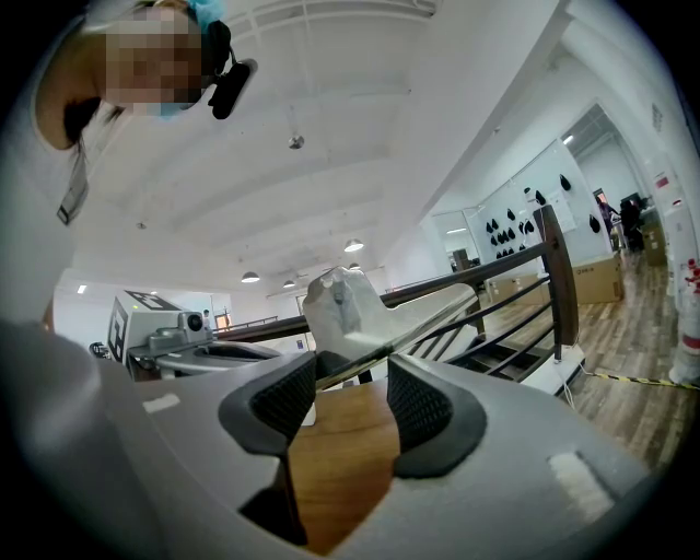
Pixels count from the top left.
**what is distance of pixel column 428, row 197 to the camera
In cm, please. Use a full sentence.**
Pixel column 428, row 197 sits 230.4cm from the camera.

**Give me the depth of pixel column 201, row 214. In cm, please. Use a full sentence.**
The distance between the lens and pixel column 201, row 214 is 290.9cm.

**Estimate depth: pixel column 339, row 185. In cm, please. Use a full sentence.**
The depth of pixel column 339, row 185 is 347.2cm.

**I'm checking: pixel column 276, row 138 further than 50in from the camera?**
yes

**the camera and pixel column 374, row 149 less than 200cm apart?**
no

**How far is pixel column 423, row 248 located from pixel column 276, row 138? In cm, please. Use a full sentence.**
Pixel column 276, row 138 lies at a distance from pixel column 423, row 248 of about 345.6cm.

